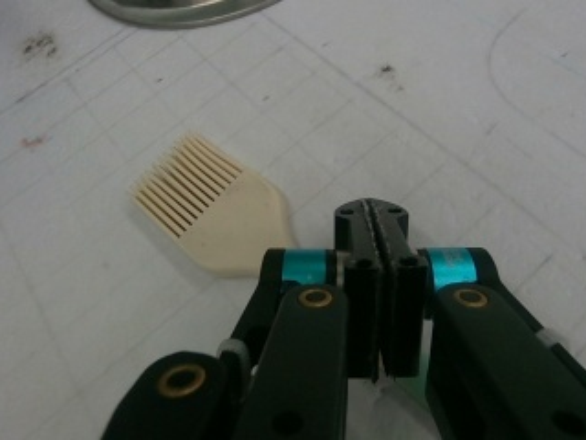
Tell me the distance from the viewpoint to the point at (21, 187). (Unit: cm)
Maybe 15.3 cm.
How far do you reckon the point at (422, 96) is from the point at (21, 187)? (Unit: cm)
Looks like 14.7 cm.
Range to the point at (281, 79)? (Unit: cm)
Roughly 14.8 cm from the viewpoint.
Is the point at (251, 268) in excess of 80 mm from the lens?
Yes.
